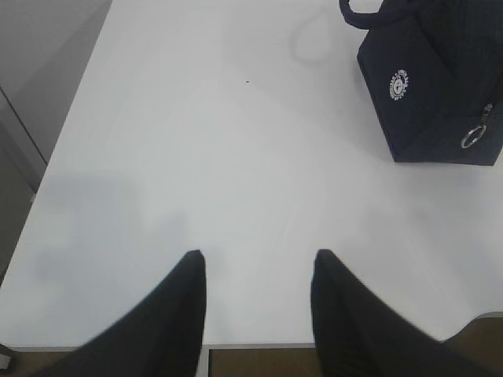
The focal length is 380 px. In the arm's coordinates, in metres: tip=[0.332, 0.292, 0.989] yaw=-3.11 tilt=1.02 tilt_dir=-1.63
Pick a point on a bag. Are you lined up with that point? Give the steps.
Bag: at (440, 86)
Spot straight below the gripper: below the picture
Gap right in the picture ≈ 0.174 m
Gap up in the picture ≈ 0.227 m
Picture right, in the arm's axes = (cos(yaw), sin(yaw)) = (cos(-3.11), sin(-3.11)) = (-1.000, -0.032)
Picture up, in the arm's axes = (-sin(yaw), cos(yaw)) = (0.032, -1.000)
Move = gap right × picture right + gap up × picture up = 0.174 × (-1.000, -0.032) + 0.227 × (0.032, -1.000) = (-0.167, -0.233) m
Target = tip + move = (0.332, 0.292) + (-0.167, -0.233) = (0.165, 0.059) m
Length of the move = √((-0.167)² + (-0.233)²) = 0.287 m
Lined up (within 0.02 m)? 0.287 ≥ 0.02, so no
